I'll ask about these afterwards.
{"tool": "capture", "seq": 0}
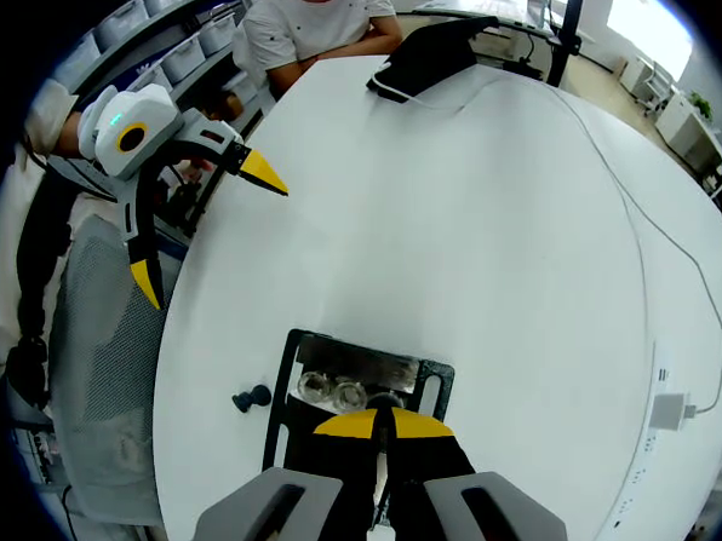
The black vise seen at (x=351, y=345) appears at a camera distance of 6 inches.
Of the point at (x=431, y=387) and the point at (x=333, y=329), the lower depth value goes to the point at (x=431, y=387).
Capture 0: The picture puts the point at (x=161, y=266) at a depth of 10 inches.
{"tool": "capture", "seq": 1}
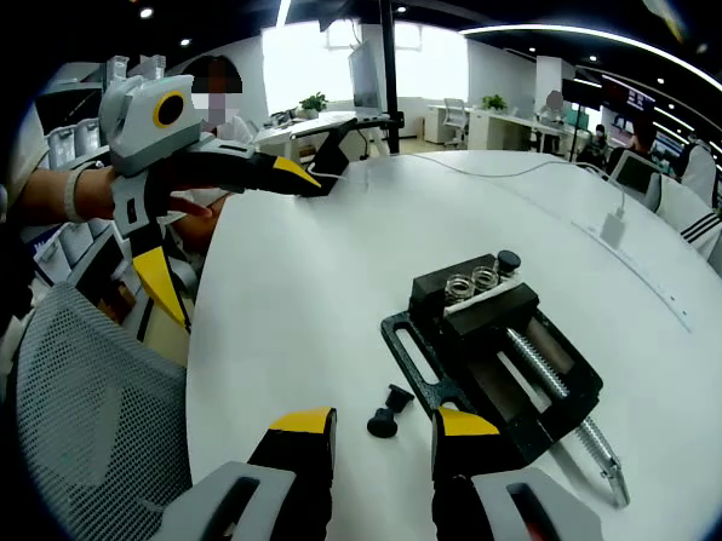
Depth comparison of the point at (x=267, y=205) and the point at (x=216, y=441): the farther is the point at (x=267, y=205).
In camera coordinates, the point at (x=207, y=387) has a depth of 7 inches.
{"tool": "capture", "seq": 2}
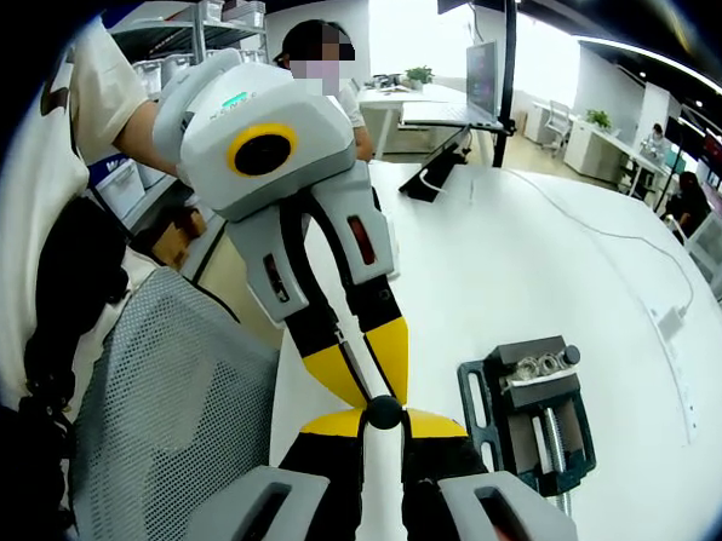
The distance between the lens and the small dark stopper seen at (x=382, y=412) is 4 inches.
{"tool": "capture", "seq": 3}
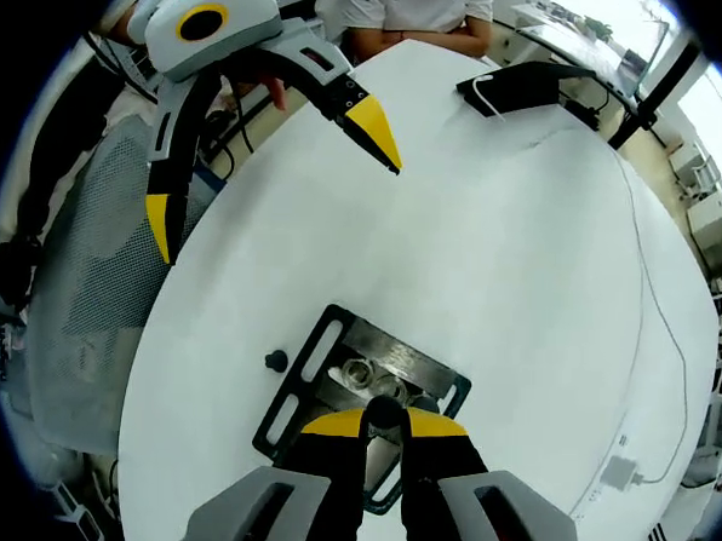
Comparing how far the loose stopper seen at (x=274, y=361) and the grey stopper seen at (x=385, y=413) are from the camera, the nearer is the grey stopper.
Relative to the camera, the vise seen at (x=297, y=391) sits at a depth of 7 inches.
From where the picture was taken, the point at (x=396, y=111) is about 11 inches away.
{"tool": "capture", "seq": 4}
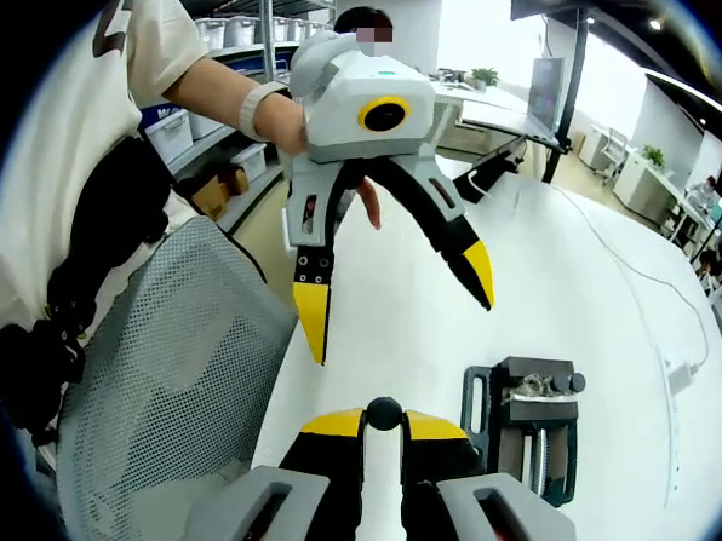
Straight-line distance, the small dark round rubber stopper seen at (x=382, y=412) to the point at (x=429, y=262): 10 inches.
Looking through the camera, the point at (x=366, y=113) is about 5 inches away.
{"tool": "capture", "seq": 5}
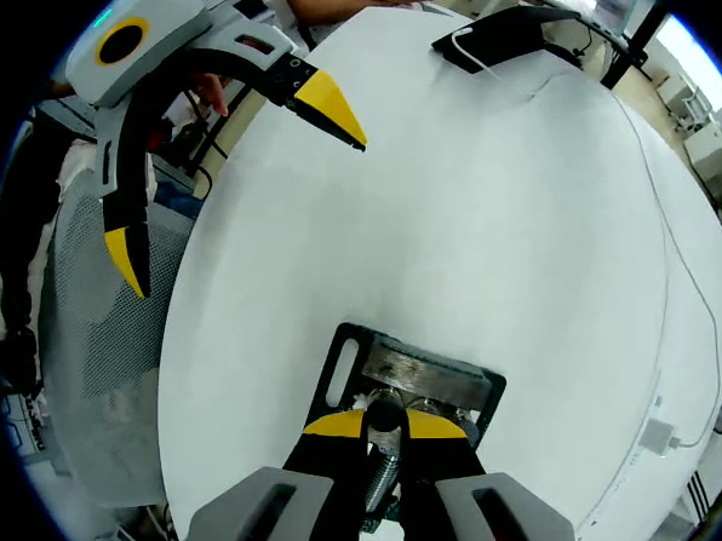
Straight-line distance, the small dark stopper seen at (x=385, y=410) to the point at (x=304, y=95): 6 inches.
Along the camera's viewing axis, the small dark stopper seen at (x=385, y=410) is 4 inches out.
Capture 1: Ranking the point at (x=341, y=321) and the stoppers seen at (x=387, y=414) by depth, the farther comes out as the point at (x=341, y=321).
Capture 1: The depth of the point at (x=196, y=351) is 8 inches.
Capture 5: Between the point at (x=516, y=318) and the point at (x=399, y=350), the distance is 4 inches.
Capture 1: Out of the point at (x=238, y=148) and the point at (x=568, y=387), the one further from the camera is the point at (x=238, y=148).
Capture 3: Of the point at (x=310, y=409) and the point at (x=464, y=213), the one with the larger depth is the point at (x=464, y=213).
